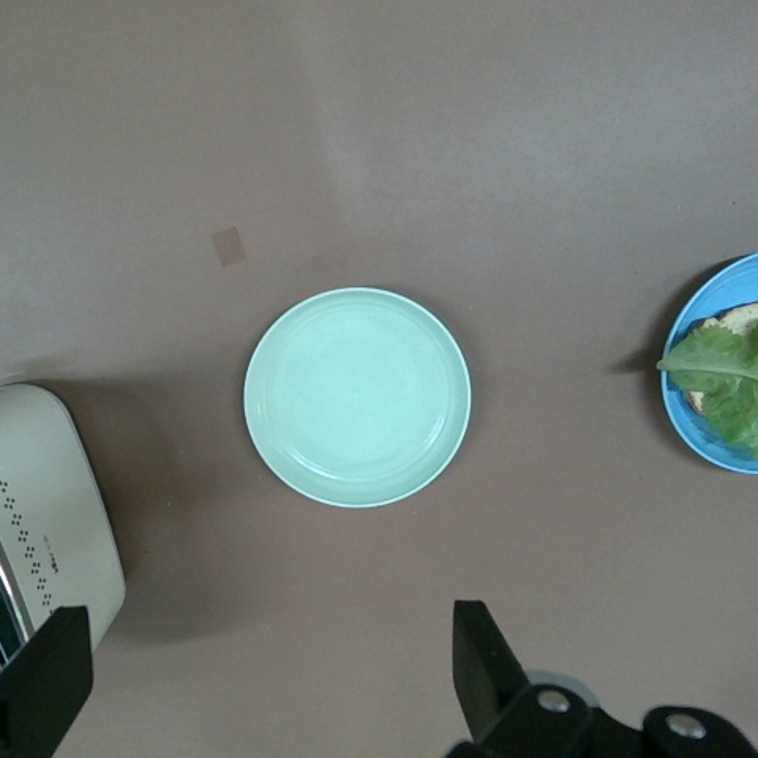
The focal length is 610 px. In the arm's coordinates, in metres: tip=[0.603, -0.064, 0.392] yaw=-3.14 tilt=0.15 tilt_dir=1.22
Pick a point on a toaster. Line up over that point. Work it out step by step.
Toaster: at (43, 506)
Spot straight below the gripper: (324, 356)
Gap right in the picture ≈ -0.218 m
Gap up in the picture ≈ -0.098 m
Picture right, in the arm's axes = (cos(yaw), sin(yaw)) = (cos(-3.14), sin(-3.14)) = (-1.000, -0.002)
Picture up, in the arm's axes = (-sin(yaw), cos(yaw)) = (0.002, -1.000)
Move = gap right × picture right + gap up × picture up = -0.218 × (-1.000, -0.002) + (-0.098) × (0.002, -1.000) = (0.218, 0.098) m
New position = tip + move = (0.603, -0.064) + (0.218, 0.098) = (0.821, 0.034) m
Distance to move = √(0.218² + 0.098²) = 0.239 m
Already lined up (within 0.02 m)? 0.239 ≥ 0.02, so no
